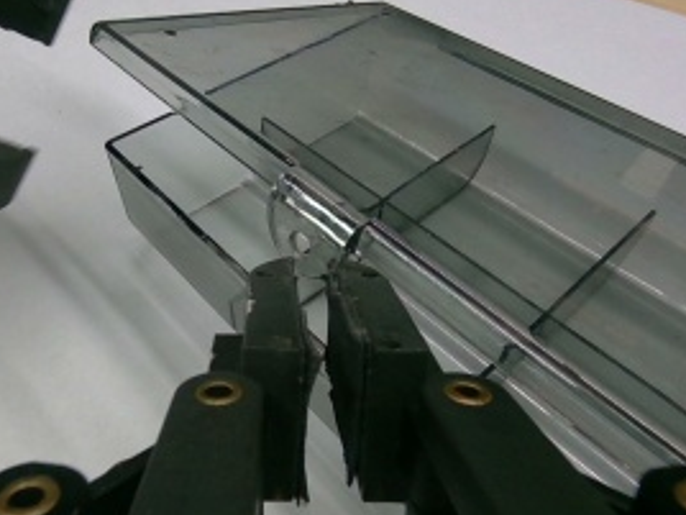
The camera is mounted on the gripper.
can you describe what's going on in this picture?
a see-through, smoky grey plastic case with dividers sits on a pale surface with its lid partly raised. a pair of black gripper fingers reaches in from the bottom, right by the rounded tab on the front edge of the lid.
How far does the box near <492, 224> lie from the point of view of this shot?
Estimated at 213 mm.
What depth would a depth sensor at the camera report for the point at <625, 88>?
I'd say 283 mm.
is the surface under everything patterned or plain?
plain, whitish-grey
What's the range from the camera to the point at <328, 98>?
About 226 mm from the camera.
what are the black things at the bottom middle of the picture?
gripper fingers
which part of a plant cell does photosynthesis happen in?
the chloroplasts
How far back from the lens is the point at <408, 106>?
Its depth is about 234 mm.
